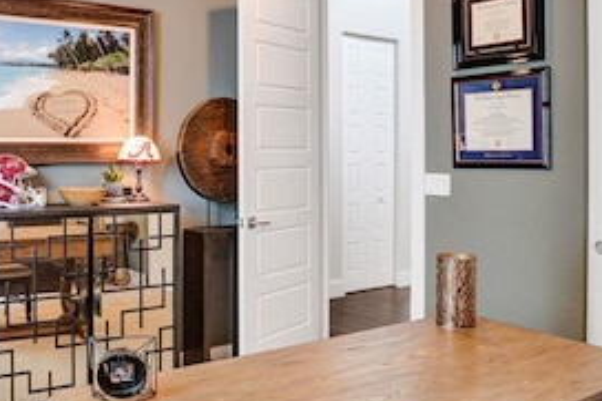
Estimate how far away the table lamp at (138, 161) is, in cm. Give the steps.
Endpoints: (150, 137), (131, 198)
Physical span ≈ 32.8 cm
Span in pixels = √((150 - 131)² + (198 - 137)²) = 64 px
Focal length ≈ 680 px
Distance from the camera = focal length × physical span / span in pixels = 680 × 32.8 / 64 = 348.5 cm
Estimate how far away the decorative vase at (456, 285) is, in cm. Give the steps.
Endpoints: (457, 252), (455, 328)
Physical span ≈ 22.4 cm
Span in pixels = √((457 - 455)² + (328 - 252)²) = 76 px
Distance from the camera = focal length × physical span / span in pixels = 680 × 22.4 / 76 = 200.4 cm
